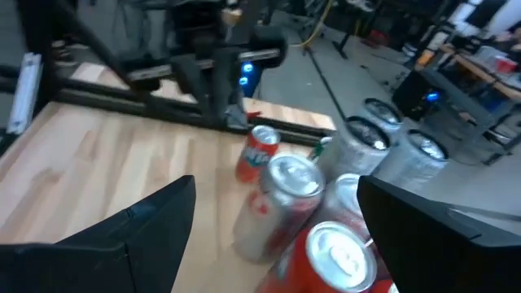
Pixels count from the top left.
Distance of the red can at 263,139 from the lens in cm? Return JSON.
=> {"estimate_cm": 50.6}
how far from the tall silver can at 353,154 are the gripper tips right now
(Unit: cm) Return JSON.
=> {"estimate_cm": 18.3}
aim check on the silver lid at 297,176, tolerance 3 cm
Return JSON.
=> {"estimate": false}
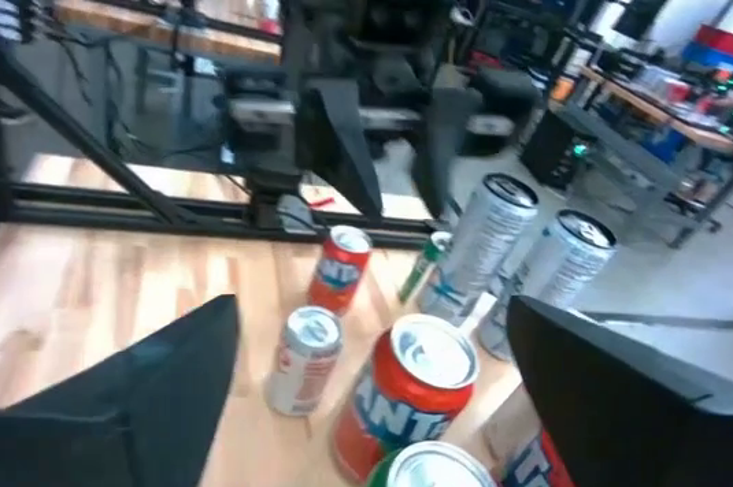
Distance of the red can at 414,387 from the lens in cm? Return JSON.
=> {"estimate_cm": 24.9}
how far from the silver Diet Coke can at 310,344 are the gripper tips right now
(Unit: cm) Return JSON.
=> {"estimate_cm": 33.4}
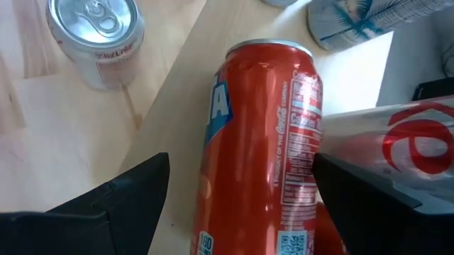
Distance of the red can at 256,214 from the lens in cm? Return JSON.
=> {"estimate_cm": 9.5}
